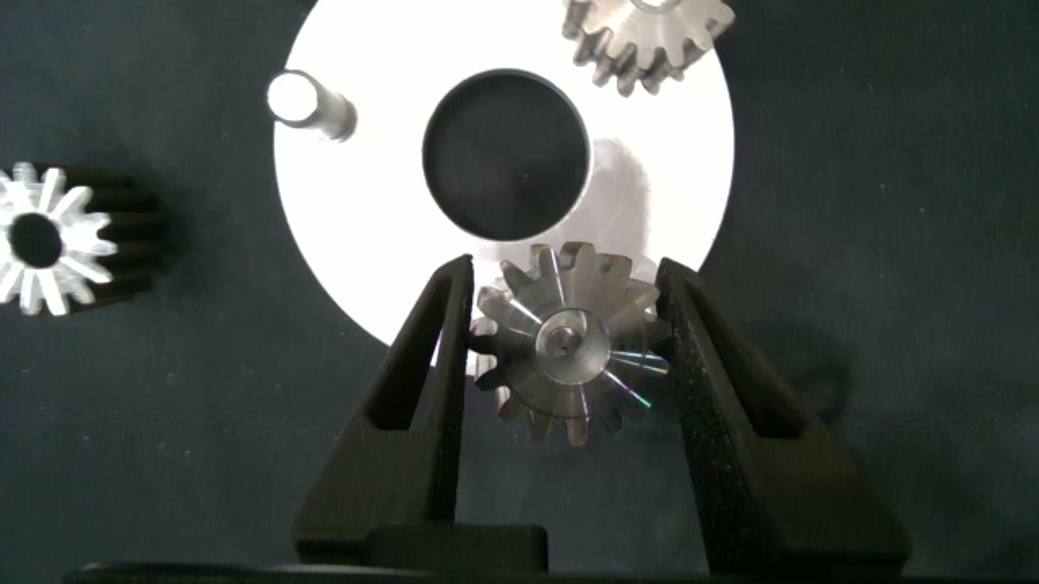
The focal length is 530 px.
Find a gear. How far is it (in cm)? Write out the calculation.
Position in the image: (569, 330)
Edge pixels: (563, 421), (578, 243)
Size in pixels = √((578 − 563)² + (421 − 243)²) = 179 px
True size ≈ 3.7 cm
Distance = focal length × true size / size in pixels = 530 × 3.7 / 179 = 11.0 cm
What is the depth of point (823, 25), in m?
0.16
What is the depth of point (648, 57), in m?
0.13
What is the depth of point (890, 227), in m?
0.17
